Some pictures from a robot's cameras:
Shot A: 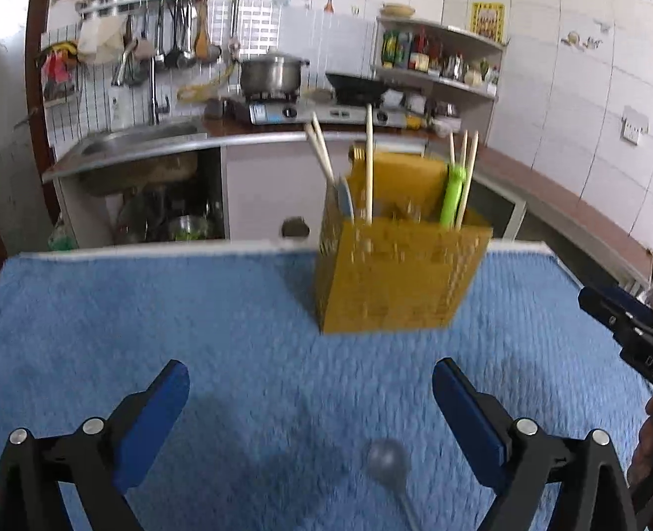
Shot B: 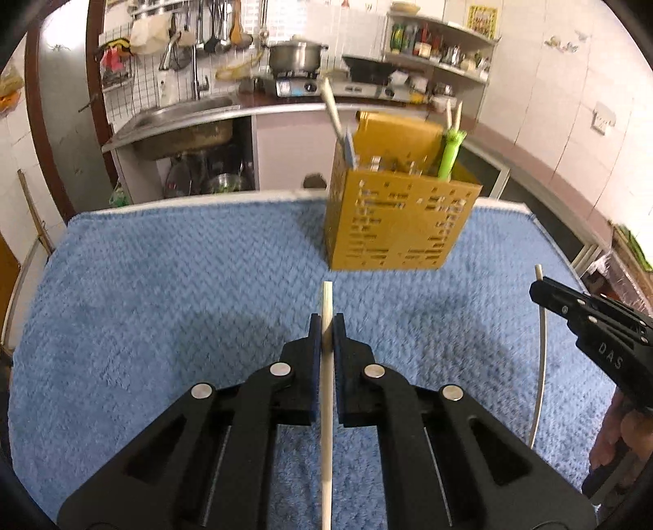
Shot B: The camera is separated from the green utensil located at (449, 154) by 256 mm.
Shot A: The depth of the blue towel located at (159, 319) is 284 mm.
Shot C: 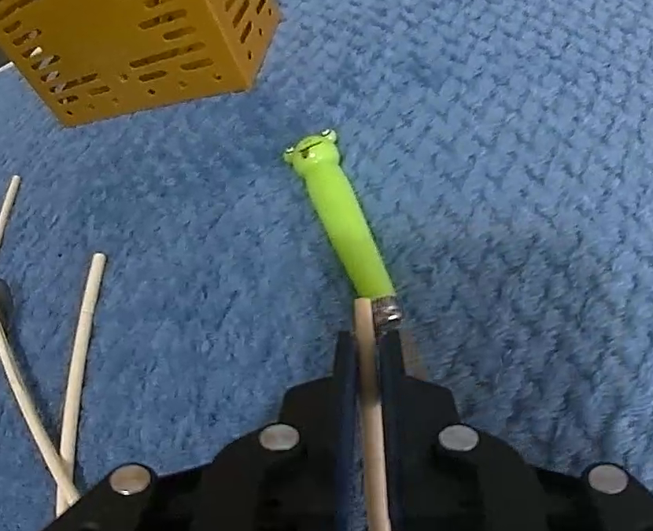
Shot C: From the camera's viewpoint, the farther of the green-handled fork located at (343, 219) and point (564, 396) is the green-handled fork located at (343, 219).
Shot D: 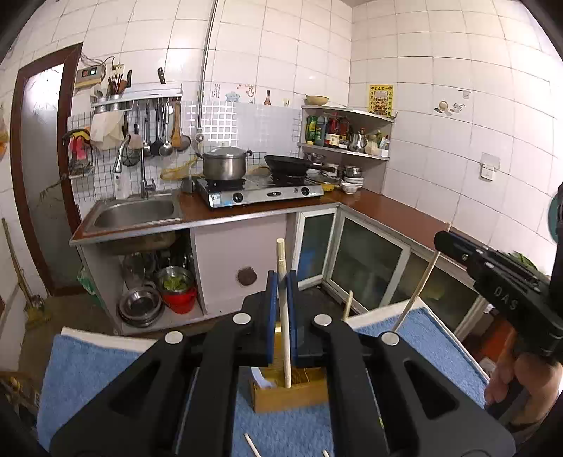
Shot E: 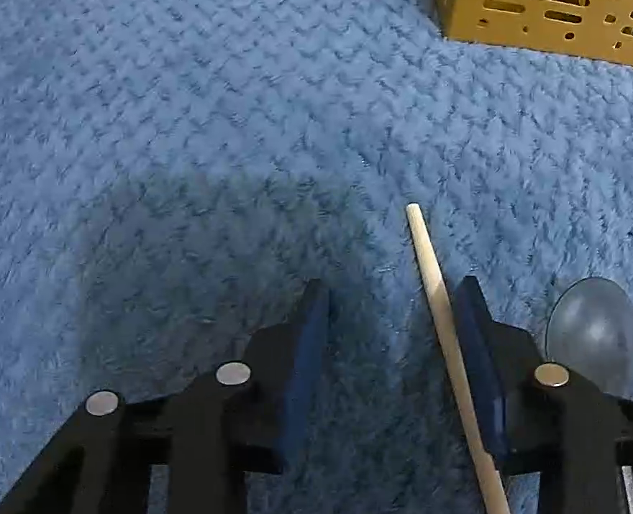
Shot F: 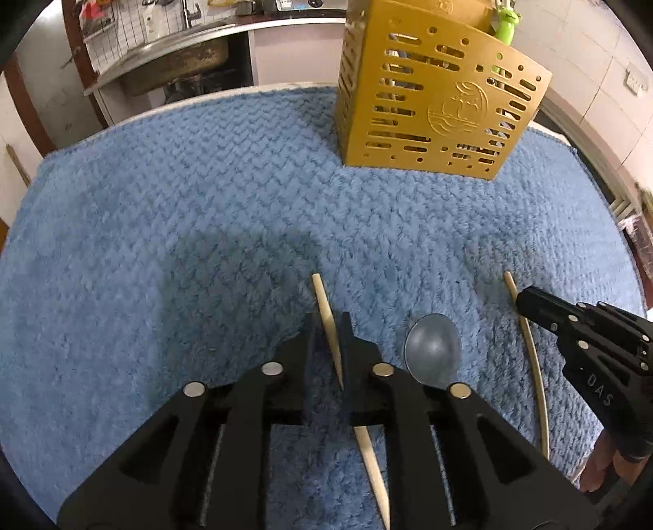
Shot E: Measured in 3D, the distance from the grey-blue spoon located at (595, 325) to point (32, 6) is 336 mm.
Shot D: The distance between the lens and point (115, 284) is 1060 mm.
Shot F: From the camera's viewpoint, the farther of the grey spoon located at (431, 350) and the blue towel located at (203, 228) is the blue towel.
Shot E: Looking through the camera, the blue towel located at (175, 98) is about 168 mm away.
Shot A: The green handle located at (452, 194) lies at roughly 301 mm from the camera.
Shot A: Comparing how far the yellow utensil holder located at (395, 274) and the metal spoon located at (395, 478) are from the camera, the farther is the yellow utensil holder.
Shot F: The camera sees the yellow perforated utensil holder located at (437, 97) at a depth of 130 mm.
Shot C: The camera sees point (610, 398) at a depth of 120 mm.
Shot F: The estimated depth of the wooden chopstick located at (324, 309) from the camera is 130 mm.
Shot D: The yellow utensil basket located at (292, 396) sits 243 mm from the camera.
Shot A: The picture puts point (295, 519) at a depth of 158 mm.
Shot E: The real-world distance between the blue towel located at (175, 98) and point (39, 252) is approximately 82 mm.
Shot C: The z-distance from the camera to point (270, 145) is 213 mm.
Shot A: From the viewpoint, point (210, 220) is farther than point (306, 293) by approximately 899 mm.
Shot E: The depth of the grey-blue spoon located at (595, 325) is 116 mm.
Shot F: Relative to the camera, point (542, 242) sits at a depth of 172 mm.
